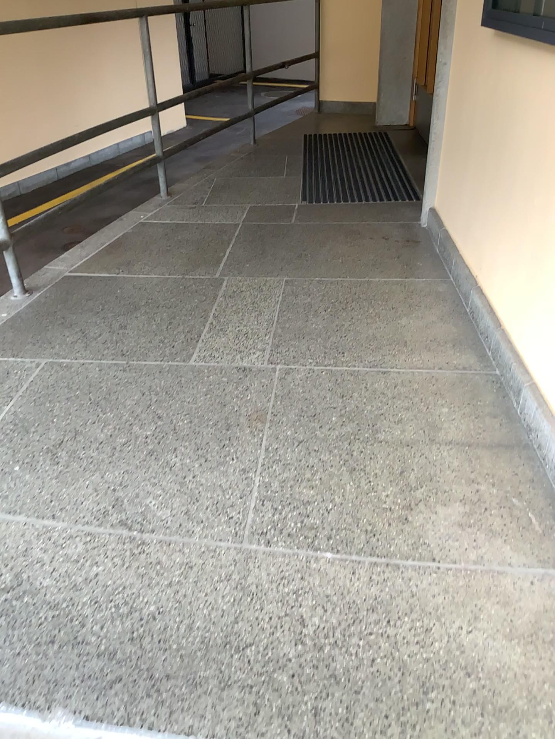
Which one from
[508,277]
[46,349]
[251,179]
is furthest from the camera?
[251,179]

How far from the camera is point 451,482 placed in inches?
57.6

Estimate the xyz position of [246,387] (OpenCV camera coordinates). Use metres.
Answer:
(-0.09, 0.08, 1.84)

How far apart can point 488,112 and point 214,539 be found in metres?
1.62

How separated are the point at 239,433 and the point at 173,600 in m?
0.53

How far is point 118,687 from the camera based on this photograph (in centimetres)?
106

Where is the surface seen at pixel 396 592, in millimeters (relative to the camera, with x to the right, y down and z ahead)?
(235, 453, 1207)

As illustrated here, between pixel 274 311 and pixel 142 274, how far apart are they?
0.69m

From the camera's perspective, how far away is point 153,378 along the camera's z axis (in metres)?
1.90

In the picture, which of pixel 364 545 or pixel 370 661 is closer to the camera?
pixel 370 661

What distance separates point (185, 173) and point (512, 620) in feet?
11.3

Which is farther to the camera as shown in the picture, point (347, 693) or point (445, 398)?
point (445, 398)

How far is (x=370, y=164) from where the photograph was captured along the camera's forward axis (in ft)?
13.3

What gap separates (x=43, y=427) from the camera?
1.70 metres

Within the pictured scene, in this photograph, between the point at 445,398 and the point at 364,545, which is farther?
the point at 445,398

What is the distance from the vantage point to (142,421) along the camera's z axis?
1.71 metres

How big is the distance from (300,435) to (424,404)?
0.38m

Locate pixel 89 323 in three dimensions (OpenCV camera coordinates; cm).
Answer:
(-67, -14, 222)

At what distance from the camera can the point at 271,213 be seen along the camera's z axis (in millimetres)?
3230

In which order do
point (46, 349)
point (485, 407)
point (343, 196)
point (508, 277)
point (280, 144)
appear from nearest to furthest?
point (485, 407) < point (508, 277) < point (46, 349) < point (343, 196) < point (280, 144)

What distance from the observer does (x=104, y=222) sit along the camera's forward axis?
122 inches

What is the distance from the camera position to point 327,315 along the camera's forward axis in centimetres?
222

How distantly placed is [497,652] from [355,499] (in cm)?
44
